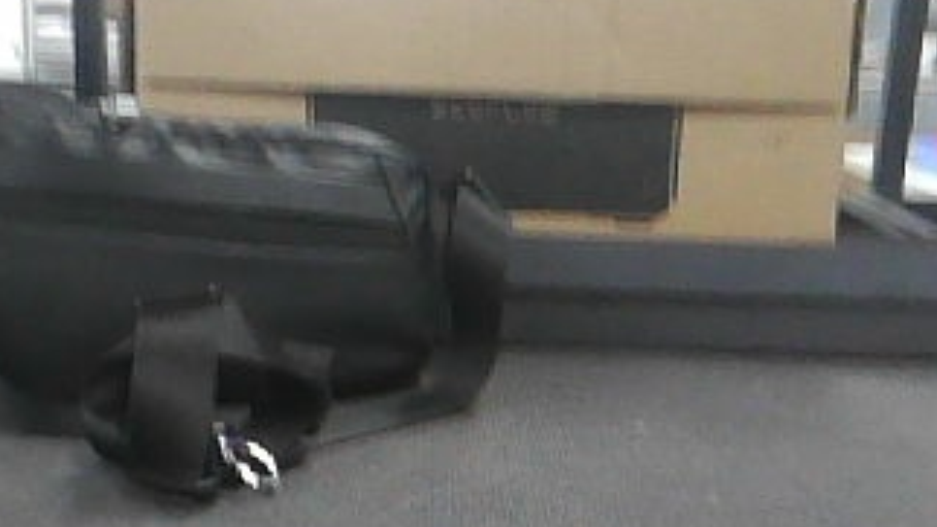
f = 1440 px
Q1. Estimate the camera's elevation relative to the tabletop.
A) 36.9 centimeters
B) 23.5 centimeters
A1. B) 23.5 centimeters

